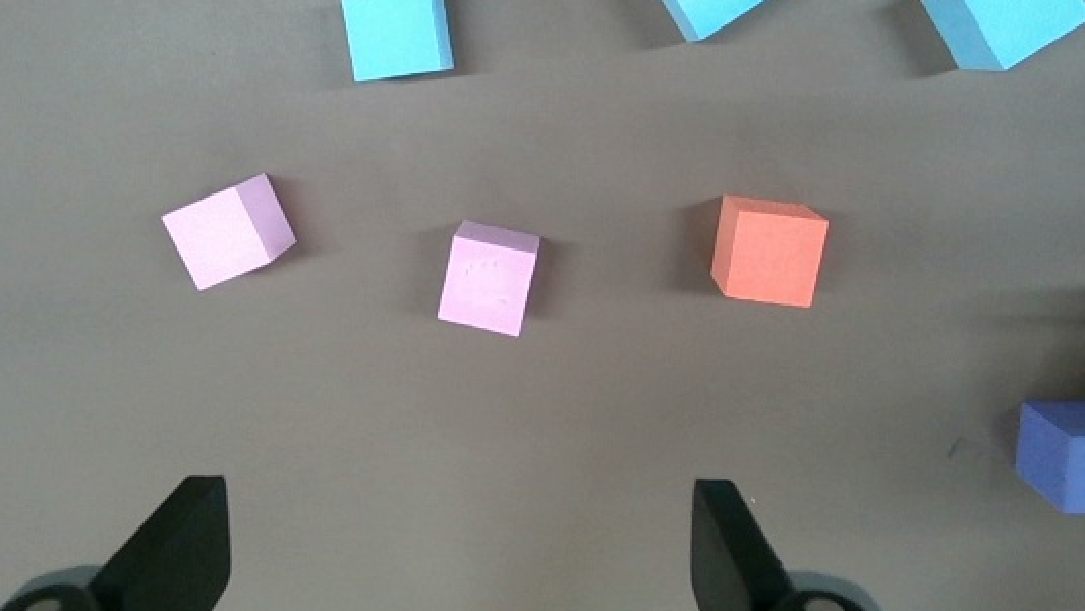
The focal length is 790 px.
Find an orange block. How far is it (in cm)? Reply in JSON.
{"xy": [772, 251], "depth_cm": 53.5}
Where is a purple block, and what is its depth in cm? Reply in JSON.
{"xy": [1083, 457], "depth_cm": 55.3}
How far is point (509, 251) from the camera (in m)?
0.55
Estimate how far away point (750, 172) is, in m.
0.59
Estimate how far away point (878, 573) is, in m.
0.65
